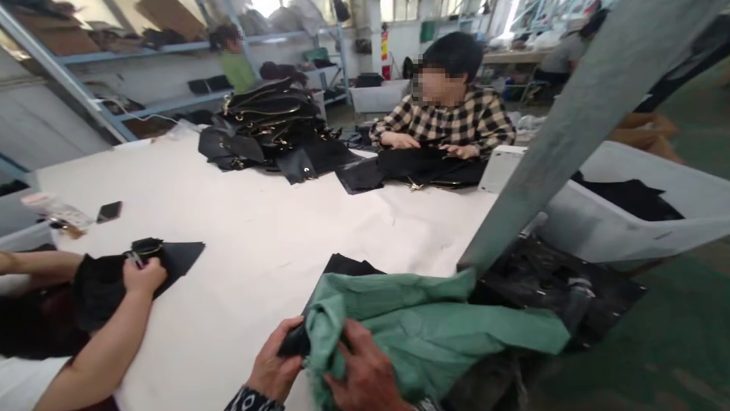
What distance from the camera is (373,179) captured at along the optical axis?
0.938 metres

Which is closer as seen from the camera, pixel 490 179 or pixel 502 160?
pixel 502 160

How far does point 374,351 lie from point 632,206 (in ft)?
5.157

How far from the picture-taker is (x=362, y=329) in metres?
0.293

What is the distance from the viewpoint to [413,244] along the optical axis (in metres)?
0.632

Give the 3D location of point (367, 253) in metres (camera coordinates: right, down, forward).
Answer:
(0.004, 0.169, 0.602)

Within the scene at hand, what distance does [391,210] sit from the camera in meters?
0.765

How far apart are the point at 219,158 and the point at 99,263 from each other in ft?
2.815

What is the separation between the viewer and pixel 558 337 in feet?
1.288

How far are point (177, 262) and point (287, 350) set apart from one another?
569 millimetres

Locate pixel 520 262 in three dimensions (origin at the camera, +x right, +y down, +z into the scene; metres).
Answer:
(0.463, 0.228, 0.711)

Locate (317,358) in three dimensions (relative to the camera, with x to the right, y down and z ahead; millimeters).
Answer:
(-48, 209, 218)

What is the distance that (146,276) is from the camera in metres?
0.542

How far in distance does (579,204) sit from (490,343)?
0.859 m

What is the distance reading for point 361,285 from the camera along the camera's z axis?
0.338 metres

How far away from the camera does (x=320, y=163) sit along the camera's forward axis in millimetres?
1045

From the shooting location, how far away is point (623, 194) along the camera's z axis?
1.201 meters

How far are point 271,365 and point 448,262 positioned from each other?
45.3 centimetres

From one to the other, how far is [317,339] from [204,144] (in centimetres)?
136.4

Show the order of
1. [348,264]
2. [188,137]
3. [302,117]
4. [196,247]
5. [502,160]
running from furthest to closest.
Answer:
[188,137] → [302,117] → [196,247] → [348,264] → [502,160]

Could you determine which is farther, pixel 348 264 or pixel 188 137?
pixel 188 137

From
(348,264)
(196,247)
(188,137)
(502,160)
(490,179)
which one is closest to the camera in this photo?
(502,160)
